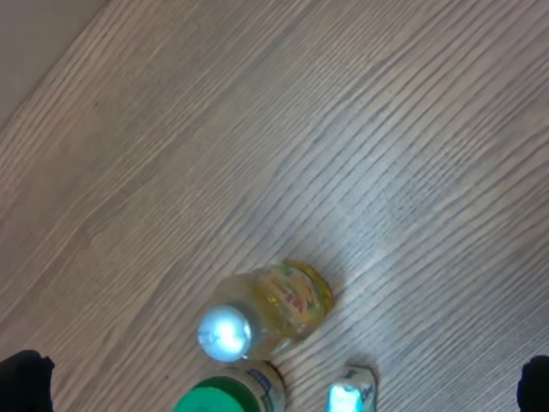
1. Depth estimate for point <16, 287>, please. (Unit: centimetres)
51.1 centimetres from the camera.
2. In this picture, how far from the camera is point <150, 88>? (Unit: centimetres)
Approximately 46.5 centimetres.
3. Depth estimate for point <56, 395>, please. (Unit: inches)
Its depth is about 19.3 inches.
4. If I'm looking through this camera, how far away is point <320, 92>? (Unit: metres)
0.410 metres, roughly.
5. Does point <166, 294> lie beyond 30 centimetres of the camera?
Yep
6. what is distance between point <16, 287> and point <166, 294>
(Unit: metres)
It's about 0.182 metres.
